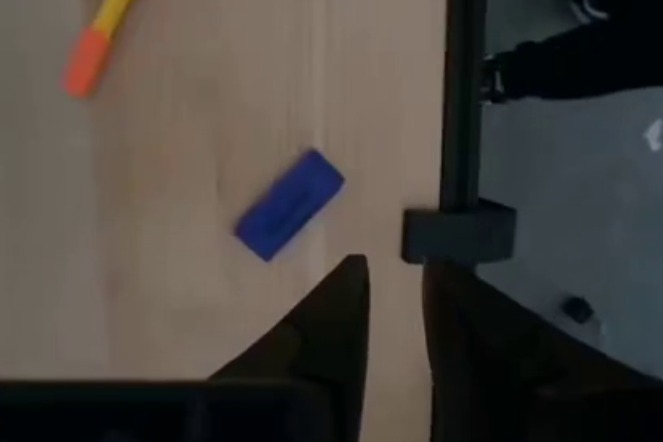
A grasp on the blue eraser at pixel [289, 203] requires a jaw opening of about 22 millimeters.
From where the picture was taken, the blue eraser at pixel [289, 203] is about 225 millimeters away.
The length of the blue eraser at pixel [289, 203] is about 50 millimeters.
